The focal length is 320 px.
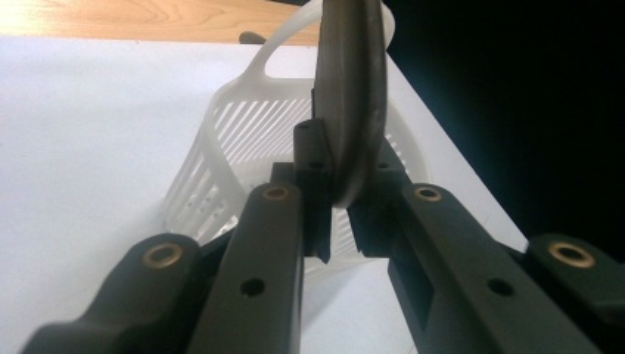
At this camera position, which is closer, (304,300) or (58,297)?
(58,297)

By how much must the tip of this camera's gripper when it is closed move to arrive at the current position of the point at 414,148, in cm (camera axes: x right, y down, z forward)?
(5.9, -1.3, 9.2)

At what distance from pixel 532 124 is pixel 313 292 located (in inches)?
21.57

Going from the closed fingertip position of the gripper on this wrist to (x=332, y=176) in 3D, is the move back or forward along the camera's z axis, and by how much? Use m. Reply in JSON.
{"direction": "back", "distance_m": 0.020}

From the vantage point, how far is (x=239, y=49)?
11.73 inches

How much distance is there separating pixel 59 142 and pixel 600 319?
22.1cm

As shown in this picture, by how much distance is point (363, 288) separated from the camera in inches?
9.47

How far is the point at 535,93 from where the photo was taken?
0.535 meters

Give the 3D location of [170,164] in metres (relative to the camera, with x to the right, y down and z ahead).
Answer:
(-0.089, -0.008, 0.200)

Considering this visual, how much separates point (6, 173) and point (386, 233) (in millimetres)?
176

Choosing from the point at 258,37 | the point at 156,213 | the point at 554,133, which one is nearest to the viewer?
the point at 156,213

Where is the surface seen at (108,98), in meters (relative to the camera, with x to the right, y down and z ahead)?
(-0.128, -0.050, 0.199)

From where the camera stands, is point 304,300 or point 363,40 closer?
point 363,40

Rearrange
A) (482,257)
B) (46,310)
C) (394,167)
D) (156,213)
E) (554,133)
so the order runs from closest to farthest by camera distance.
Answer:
(482,257), (394,167), (46,310), (156,213), (554,133)

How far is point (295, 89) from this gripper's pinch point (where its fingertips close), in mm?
65

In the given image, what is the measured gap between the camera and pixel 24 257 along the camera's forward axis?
0.453 feet

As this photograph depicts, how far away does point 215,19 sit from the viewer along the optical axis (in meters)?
0.332

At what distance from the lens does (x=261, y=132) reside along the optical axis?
18.6cm

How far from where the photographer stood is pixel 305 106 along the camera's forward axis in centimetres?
18.4

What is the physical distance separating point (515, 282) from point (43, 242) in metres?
0.181

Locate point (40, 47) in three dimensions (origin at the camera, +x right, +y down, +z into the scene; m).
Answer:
(-0.162, -0.077, 0.190)

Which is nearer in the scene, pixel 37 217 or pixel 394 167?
pixel 394 167

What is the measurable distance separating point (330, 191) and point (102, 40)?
219 mm

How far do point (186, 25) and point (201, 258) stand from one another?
30.0 cm

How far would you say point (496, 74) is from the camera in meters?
0.533

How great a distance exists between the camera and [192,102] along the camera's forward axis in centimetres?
23.6

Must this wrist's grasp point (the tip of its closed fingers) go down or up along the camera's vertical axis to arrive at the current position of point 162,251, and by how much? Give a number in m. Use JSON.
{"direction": "down", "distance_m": 0.019}
